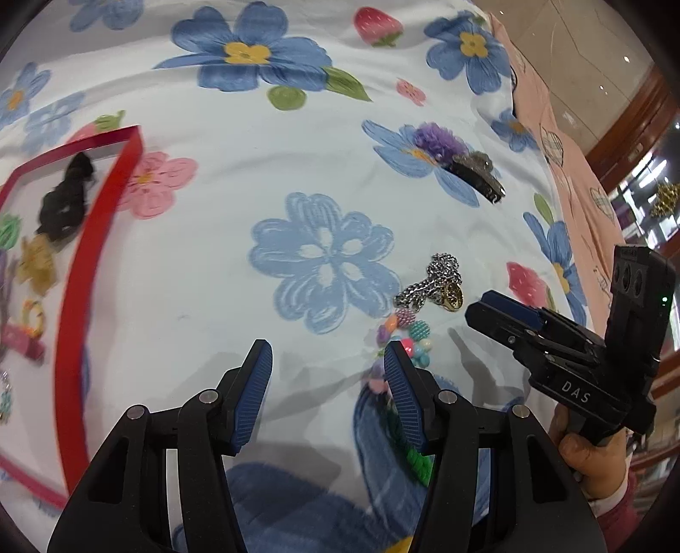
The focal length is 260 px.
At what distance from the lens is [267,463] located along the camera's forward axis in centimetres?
10.0

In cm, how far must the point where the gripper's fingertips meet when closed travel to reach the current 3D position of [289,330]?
3.1

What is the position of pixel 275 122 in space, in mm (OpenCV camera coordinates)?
(-54, -162, 232)

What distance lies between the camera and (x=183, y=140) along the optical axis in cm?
19.3

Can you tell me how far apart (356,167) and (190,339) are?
0.201 m

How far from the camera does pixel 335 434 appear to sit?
12.3cm

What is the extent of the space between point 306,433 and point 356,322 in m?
0.076

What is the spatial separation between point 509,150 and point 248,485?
666mm

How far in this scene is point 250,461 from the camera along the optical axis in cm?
10.3

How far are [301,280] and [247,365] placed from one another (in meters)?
0.083

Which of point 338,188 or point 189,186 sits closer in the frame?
point 189,186

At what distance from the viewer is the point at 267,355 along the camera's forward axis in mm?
112

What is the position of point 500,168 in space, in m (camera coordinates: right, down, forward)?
(0.363, -0.234, 0.426)

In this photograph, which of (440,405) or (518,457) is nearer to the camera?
(518,457)

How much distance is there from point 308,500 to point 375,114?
0.414 m

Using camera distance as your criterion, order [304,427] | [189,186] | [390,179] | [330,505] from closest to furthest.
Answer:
[330,505] < [304,427] < [189,186] < [390,179]

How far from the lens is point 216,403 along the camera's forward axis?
72 millimetres

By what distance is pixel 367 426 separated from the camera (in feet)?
0.417

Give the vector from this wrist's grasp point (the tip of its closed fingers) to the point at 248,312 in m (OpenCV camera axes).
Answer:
(-0.046, -0.016, 0.018)

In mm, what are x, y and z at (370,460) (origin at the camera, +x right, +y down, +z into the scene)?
(23, 96, 115)

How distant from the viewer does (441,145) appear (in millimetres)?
299

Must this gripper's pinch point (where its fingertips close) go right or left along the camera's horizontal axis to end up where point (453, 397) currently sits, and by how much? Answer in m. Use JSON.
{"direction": "right", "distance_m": 0.042}

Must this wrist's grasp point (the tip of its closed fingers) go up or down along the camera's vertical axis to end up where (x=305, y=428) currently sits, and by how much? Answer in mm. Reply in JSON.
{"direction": "down", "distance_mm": 43}

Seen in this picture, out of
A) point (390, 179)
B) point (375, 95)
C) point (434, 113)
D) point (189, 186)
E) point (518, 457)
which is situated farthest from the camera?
point (434, 113)

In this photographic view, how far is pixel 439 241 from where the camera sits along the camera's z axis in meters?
0.225

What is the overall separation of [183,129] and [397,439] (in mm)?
307

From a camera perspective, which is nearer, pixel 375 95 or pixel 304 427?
pixel 304 427
